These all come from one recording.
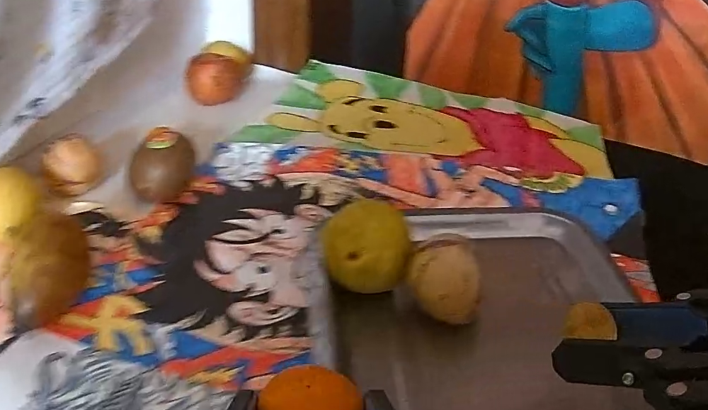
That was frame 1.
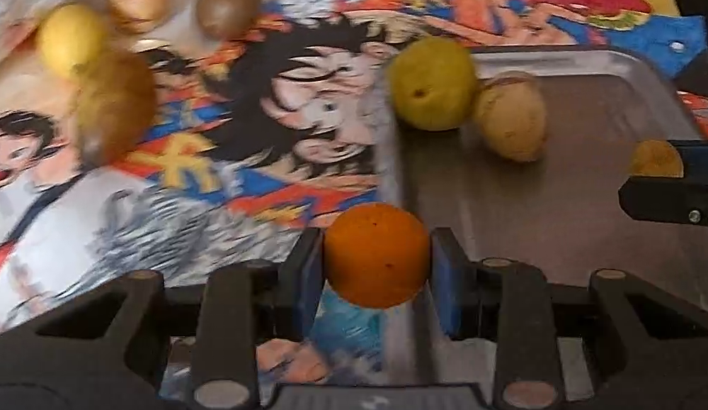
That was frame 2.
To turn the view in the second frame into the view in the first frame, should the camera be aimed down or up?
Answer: up
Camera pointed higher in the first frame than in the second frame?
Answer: yes
